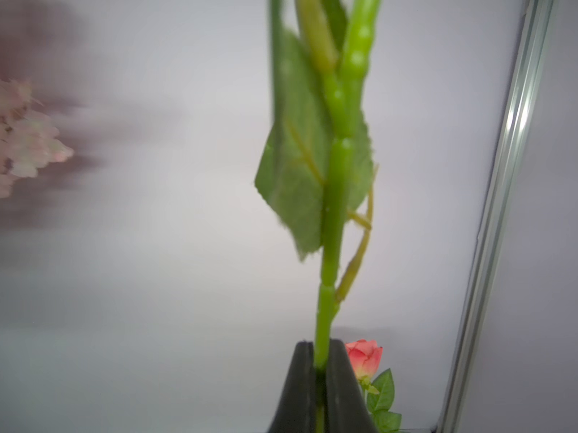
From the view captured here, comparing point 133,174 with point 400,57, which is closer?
point 400,57

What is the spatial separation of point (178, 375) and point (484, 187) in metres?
0.73

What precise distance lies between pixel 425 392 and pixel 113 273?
0.72 meters

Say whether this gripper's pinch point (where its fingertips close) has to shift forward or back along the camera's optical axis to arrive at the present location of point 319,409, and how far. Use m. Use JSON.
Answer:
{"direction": "back", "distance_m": 0.030}

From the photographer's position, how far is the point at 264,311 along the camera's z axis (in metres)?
0.51

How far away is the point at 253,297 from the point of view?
502 mm

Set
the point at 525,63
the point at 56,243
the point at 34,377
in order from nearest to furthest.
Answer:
1. the point at 525,63
2. the point at 56,243
3. the point at 34,377

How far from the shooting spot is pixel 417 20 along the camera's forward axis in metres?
0.40

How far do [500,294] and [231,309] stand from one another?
0.53 metres

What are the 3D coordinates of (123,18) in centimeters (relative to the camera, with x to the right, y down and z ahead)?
(-25.9, -29.0, 40.5)

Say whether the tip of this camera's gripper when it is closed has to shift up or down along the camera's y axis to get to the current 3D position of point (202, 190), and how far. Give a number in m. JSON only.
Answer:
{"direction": "up", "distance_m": 0.095}

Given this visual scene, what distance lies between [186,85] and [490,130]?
557mm

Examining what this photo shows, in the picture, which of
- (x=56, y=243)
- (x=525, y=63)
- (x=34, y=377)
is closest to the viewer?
(x=525, y=63)

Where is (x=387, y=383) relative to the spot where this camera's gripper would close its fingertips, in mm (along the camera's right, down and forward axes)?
(136, 177, 249)

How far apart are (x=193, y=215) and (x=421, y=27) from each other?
51.2 centimetres

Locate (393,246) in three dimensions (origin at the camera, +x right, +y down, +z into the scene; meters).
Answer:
(0.216, 0.057, 0.480)

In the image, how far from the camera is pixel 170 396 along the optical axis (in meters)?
0.55

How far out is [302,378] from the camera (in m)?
0.07

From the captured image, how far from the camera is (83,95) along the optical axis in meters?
0.43

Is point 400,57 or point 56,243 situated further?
point 56,243

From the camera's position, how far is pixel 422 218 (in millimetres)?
469

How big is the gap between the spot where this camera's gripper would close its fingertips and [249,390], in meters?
0.56

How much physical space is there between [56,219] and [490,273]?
0.83 meters

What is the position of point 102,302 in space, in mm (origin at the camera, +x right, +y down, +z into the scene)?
(-363, 159, 507)

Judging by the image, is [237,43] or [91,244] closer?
[237,43]

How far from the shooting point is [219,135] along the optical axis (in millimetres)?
437

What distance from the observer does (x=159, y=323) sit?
20.32 inches
